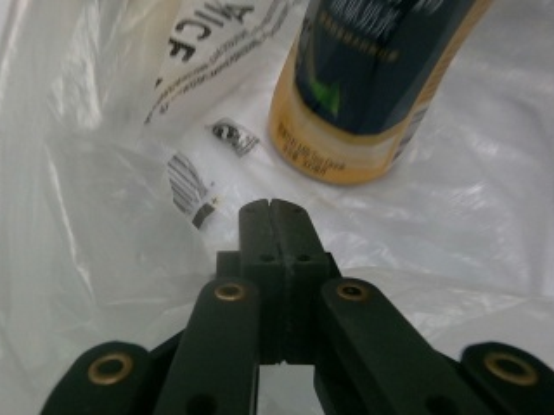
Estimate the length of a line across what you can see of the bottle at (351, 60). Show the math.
Physical span ≈ 5.3 cm
Endpoints: (299, 29), (427, 105)
Span in the image = √((427 - 299)² + (105 - 29)²) = 149 px
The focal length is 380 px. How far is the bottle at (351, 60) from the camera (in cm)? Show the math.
Distance from the camera = focal length · physical span / span in the image = 380 · 5.3 / 149 = 13.5 cm
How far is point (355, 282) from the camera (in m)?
0.07
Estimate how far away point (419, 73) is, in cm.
11.9
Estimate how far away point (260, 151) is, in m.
0.17
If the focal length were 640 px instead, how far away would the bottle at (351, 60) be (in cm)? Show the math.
Distance from the camera = focal length · physical span / span in the image = 640 · 5.3 / 149 = 22.8 cm
